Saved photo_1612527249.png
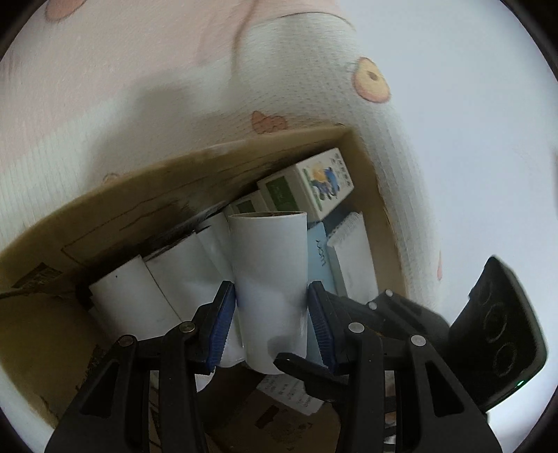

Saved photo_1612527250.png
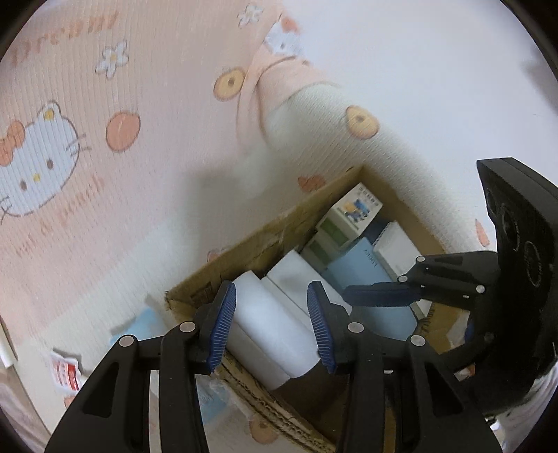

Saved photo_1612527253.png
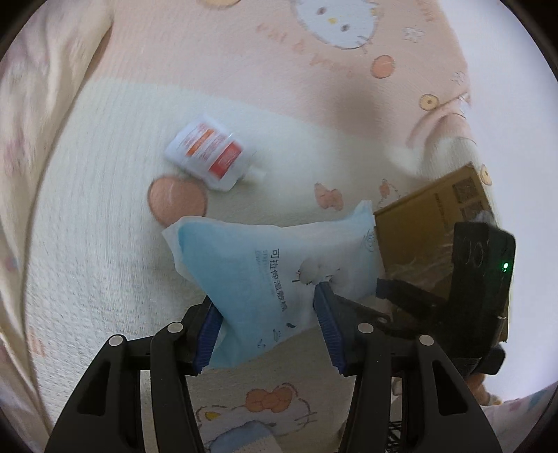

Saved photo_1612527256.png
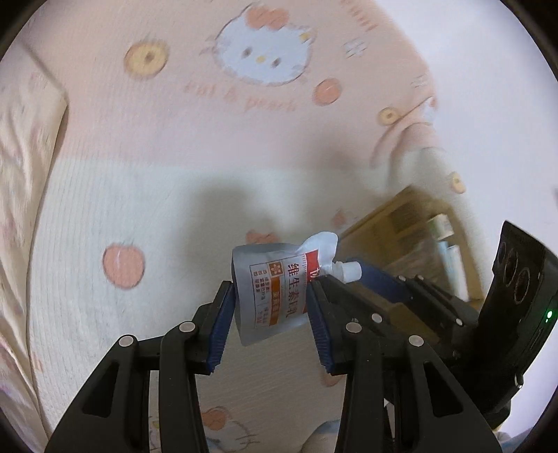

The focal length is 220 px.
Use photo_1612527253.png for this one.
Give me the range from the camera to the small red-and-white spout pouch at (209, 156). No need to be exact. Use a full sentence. Looking through the camera, the small red-and-white spout pouch at (209, 156) is about 193 mm away.
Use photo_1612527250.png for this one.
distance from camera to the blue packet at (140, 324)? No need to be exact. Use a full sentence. The blue packet at (140, 324) is at a depth of 257 mm.
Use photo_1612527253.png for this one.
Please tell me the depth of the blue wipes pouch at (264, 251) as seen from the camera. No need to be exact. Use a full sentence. From where the picture was taken, the blue wipes pouch at (264, 251) is about 111 mm away.
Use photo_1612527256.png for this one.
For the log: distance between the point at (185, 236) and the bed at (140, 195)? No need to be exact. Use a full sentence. The direct distance between the point at (185, 236) and the bed at (140, 195) works out to 88 mm.
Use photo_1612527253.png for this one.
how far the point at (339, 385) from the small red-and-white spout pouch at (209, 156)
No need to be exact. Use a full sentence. A string stretched from the point at (339, 385) to the small red-and-white spout pouch at (209, 156) would measure 296 mm.
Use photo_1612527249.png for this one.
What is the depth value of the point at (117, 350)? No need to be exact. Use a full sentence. The distance from the camera to the point at (117, 350) is 57 mm.
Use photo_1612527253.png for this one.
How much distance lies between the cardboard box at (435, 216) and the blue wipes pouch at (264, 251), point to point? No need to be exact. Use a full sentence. Taking depth into account, the cardboard box at (435, 216) and the blue wipes pouch at (264, 251) are 264 mm apart.
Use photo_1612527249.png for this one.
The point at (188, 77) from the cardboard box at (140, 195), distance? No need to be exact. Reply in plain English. Straight-line distance, the point at (188, 77) to the cardboard box at (140, 195): 282 mm.
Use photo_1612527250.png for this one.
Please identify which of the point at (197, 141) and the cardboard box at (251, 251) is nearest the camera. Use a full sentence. Comparing how far the point at (197, 141) and the cardboard box at (251, 251) are from the camera, the nearer is the cardboard box at (251, 251).
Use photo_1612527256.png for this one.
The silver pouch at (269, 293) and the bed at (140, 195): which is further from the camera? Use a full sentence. Comparing how far the silver pouch at (269, 293) and the bed at (140, 195) are from the camera, the farther is the bed.
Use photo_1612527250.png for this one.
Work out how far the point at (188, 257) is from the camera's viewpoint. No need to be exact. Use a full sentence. The photo places the point at (188, 257) at a depth of 336 mm.
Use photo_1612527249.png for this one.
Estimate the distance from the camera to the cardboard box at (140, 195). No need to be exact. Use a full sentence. The depth of the cardboard box at (140, 195) is 75 mm.
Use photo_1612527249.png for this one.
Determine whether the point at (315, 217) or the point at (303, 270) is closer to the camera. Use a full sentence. Looking at the point at (315, 217) and the point at (303, 270), what sits nearer the lens is the point at (303, 270).
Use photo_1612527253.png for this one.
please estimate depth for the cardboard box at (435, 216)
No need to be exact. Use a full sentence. Seen from the camera, the cardboard box at (435, 216) lies at a depth of 240 mm.
